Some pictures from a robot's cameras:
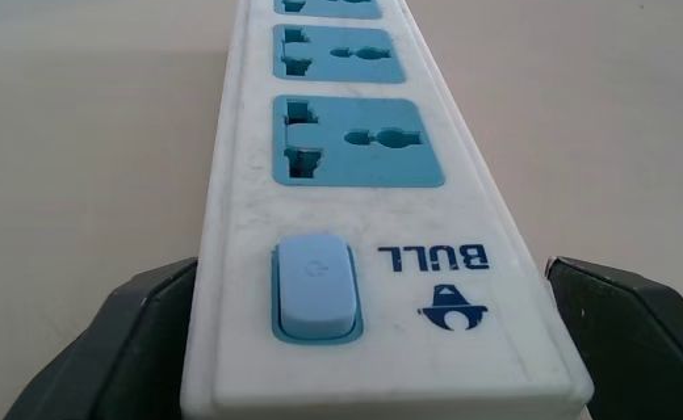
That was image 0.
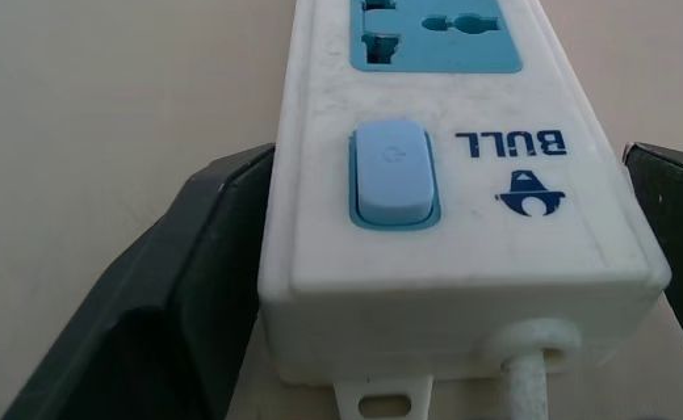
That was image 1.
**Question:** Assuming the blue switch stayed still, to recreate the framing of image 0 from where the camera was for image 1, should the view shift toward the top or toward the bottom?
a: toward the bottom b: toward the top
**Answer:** b

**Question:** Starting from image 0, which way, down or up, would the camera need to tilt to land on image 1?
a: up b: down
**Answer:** b

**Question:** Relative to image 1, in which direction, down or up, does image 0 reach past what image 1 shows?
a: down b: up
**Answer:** b

